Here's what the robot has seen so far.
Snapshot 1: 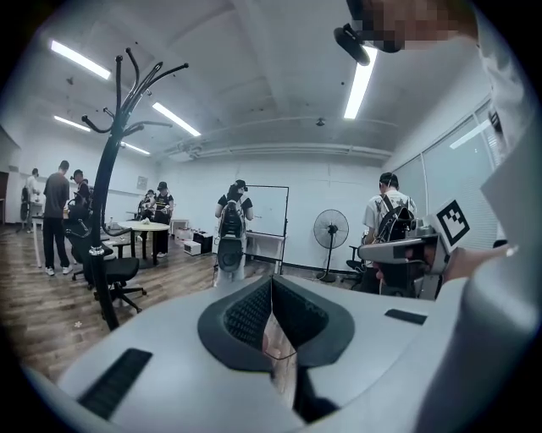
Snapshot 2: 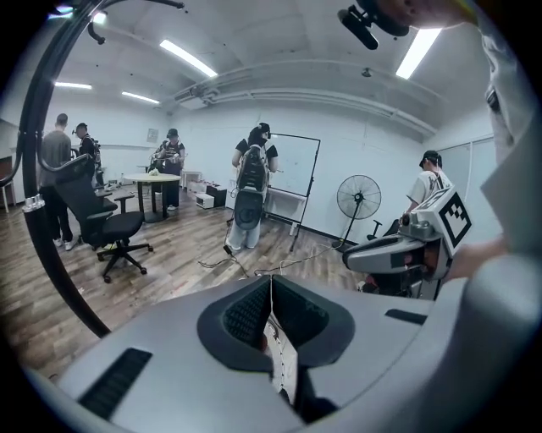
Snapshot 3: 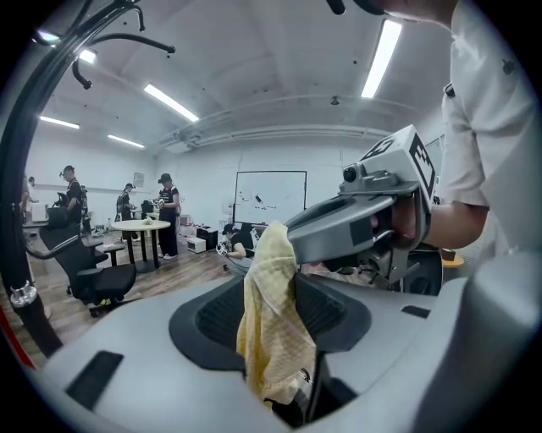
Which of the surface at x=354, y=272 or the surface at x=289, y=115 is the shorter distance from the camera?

The surface at x=354, y=272 is closer.

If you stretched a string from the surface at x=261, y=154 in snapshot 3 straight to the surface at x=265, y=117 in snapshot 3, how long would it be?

Somewhere around 0.94 m.

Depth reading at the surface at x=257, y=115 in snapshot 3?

Its depth is about 2.77 m.

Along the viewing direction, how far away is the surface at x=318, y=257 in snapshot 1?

Depth: 2.80 m.

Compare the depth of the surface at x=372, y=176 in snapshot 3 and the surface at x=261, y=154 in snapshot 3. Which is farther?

The surface at x=261, y=154 in snapshot 3, by depth.

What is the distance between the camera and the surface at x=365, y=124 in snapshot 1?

2.04 m.

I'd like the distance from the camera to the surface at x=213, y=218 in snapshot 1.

I'd say 3.55 m.

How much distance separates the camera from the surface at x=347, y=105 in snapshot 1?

I'd say 1.32 m.

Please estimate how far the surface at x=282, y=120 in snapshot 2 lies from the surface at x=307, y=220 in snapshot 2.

It's about 2.41 m.

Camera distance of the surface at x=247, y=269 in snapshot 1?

That's 2.57 m.

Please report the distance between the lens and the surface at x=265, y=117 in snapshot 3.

Roughly 2.73 m from the viewpoint.

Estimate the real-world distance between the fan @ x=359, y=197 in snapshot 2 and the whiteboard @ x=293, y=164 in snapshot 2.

~1.31 m

